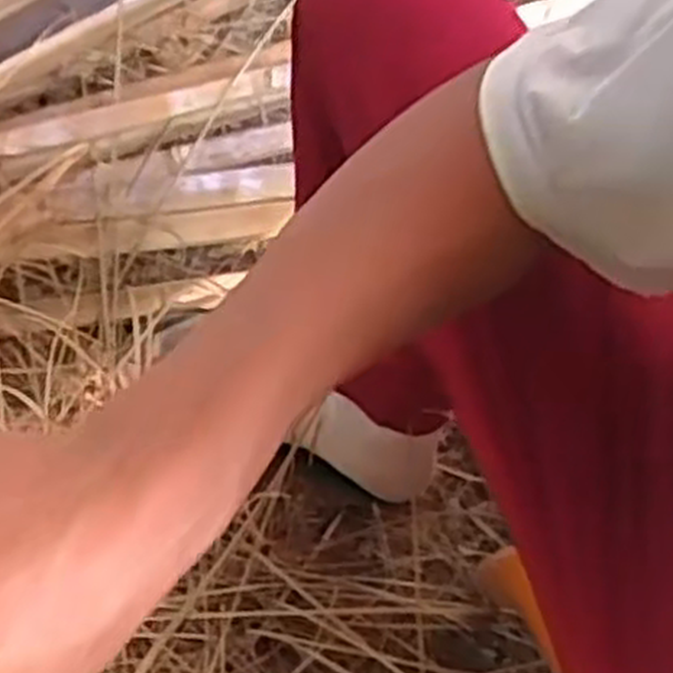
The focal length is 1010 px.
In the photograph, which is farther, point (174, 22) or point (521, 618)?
point (174, 22)

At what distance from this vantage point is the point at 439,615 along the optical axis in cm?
83.5

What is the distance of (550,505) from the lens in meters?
0.481

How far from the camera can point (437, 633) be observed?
850mm

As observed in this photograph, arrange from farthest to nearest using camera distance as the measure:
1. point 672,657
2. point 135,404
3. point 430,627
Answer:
point 430,627, point 672,657, point 135,404

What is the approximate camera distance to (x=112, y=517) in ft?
1.010

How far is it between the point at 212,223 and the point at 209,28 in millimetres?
190

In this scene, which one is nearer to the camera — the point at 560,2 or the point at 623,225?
the point at 623,225

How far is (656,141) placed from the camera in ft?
1.155

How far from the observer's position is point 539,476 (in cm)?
48.0

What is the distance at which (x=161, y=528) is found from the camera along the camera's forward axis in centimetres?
31.5

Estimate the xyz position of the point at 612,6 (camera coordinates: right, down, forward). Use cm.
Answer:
(10.4, -12.3, 38.2)

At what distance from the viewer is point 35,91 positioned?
0.941 metres

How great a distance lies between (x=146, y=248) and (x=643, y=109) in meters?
0.628

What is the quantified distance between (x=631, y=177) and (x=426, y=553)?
56.3 cm

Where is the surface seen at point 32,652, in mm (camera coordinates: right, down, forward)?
(-89, 92, 295)

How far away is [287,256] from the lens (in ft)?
1.190

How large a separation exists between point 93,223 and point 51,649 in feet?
2.147

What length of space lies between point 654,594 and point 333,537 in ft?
1.354

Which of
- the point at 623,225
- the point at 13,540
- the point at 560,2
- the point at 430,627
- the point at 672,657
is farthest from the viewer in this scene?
the point at 560,2

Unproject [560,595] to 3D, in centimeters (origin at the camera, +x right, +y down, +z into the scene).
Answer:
(10.8, 12.4, 47.7)

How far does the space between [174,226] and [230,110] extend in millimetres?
120

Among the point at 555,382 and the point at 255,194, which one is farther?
the point at 255,194
